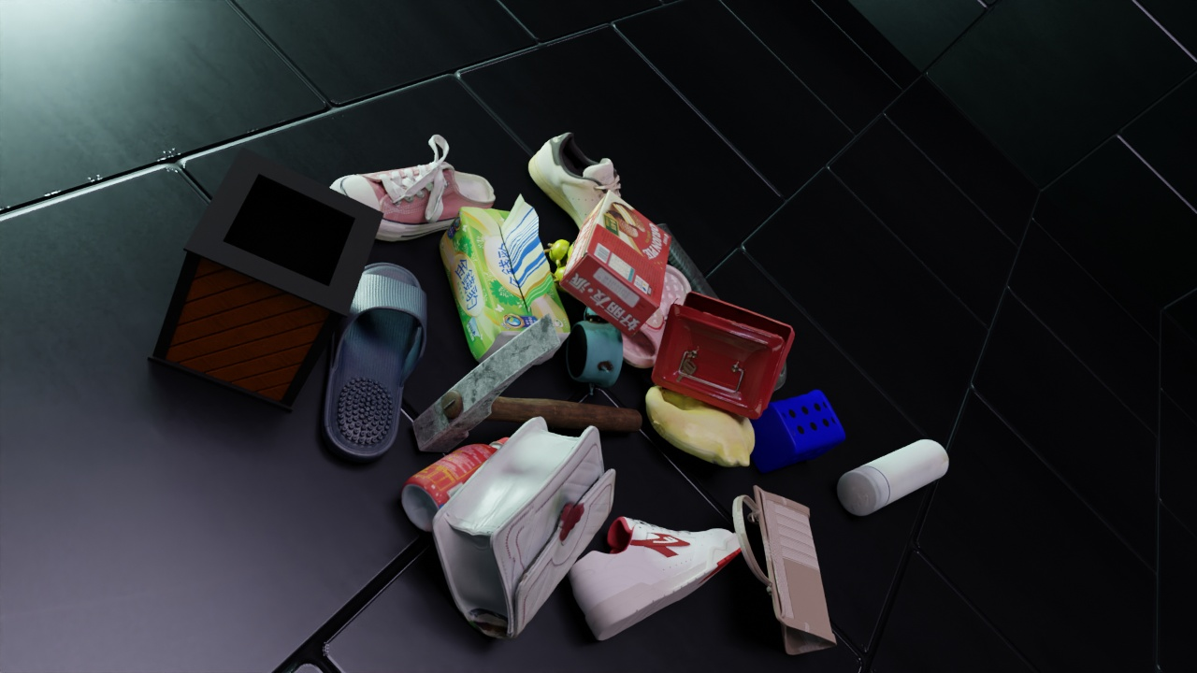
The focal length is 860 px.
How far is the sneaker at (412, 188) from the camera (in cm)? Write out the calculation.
Edge pixels: (330, 187), (494, 198)
Actual size parallel to the image plane ≈ 20.7 cm
Apparent size = √((494 − 330)² + (198 − 187)²) = 164 px
Distance from the camera = focal length × actual size ÷ apparent size = 860 × 20.7 ÷ 164 = 108.5 cm
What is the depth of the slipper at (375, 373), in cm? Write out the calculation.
Edge pixels: (405, 268), (344, 456)
Actual size parallel to the image plane ≈ 21.1 cm
Apparent size = √((405 − 344)² + (456 − 268)²) = 198 px
Distance from the camera = focal length × actual size ÷ apparent size = 860 × 21.1 ÷ 198 = 91.6 cm
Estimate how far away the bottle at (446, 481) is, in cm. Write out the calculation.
Edge pixels: (504, 437), (424, 531)
Actual size parallel to the image plane ≈ 12.8 cm
Apparent size = √((504 − 424)² + (531 − 437)²) = 123 px
Distance from the camera = focal length × actual size ÷ apparent size = 860 × 12.8 ÷ 123 = 89.5 cm
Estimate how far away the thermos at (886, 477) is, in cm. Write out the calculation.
Edge pixels: (840, 502), (945, 449)
Actual size parallel to the image plane ≈ 17.8 cm
Apparent size = √((945 − 840)² + (502 − 449)²) = 118 px
Distance from the camera = focal length × actual size ÷ apparent size = 860 × 17.8 ÷ 118 = 129.7 cm
